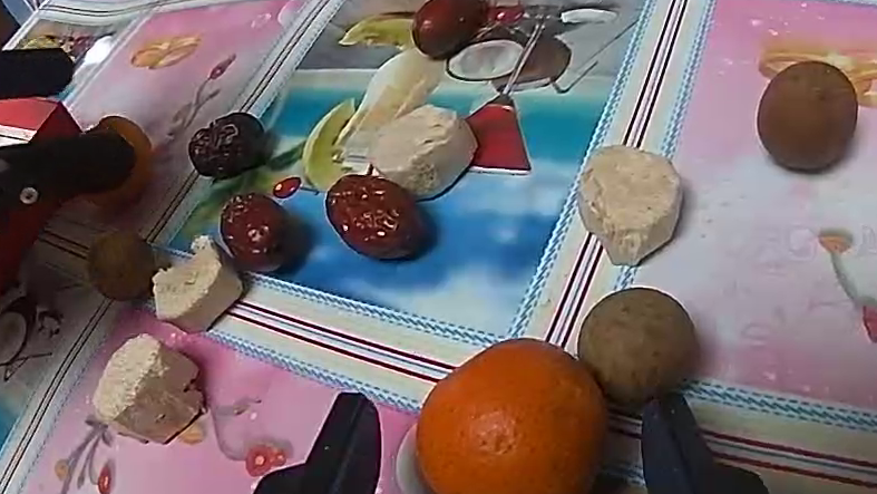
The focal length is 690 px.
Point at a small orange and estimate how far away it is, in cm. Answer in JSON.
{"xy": [508, 441], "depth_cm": 10.3}
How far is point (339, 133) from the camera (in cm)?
21.0
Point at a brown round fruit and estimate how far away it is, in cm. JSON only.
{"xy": [806, 124], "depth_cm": 14.1}
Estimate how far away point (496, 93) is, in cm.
20.0
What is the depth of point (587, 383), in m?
0.112
